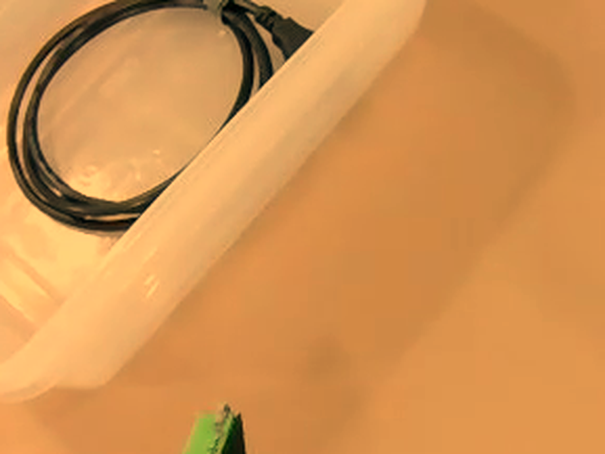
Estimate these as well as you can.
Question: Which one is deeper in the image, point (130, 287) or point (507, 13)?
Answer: Point (507, 13)

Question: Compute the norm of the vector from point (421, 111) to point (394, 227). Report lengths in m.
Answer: 0.071 metres

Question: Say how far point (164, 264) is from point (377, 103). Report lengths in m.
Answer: 0.162 metres

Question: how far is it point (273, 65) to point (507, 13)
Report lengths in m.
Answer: 0.144 metres

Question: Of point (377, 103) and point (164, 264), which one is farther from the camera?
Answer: Point (377, 103)

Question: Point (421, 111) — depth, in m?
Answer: 0.419 metres

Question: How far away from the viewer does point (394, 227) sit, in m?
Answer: 0.397 metres

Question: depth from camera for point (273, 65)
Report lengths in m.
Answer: 0.426 metres

